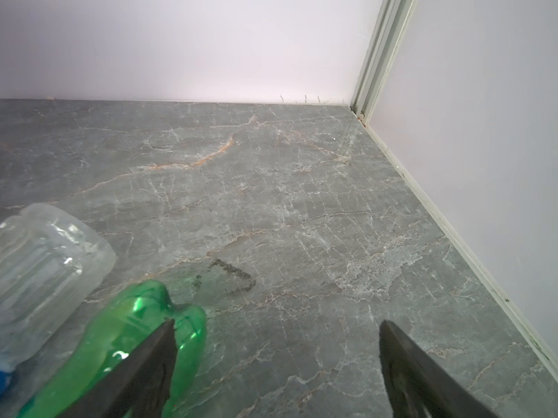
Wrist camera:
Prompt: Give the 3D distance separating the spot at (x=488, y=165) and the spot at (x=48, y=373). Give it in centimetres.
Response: 39.0 cm

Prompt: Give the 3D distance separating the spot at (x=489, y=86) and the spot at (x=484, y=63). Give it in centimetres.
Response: 2.4 cm

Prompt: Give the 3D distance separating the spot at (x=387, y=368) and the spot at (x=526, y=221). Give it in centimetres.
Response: 22.0 cm

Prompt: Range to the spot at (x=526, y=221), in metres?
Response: 0.209 m

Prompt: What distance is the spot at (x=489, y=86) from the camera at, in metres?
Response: 0.239 m

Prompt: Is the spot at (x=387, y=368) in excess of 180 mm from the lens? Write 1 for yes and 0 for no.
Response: 0

